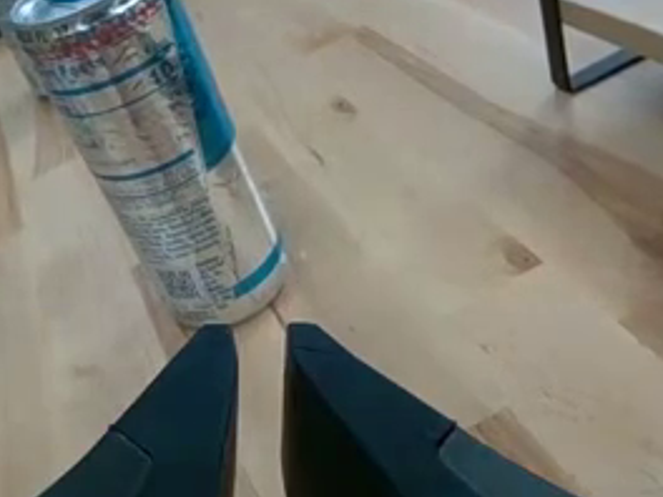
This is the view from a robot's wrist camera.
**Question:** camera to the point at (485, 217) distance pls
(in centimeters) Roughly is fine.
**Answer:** 30

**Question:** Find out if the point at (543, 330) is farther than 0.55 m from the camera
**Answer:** Nope

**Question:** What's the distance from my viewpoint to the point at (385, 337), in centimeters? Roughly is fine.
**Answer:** 26

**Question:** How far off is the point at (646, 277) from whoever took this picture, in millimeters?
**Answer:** 264

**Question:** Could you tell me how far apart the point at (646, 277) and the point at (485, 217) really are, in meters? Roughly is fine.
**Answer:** 0.06

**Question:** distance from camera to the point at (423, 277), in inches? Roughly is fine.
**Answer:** 11

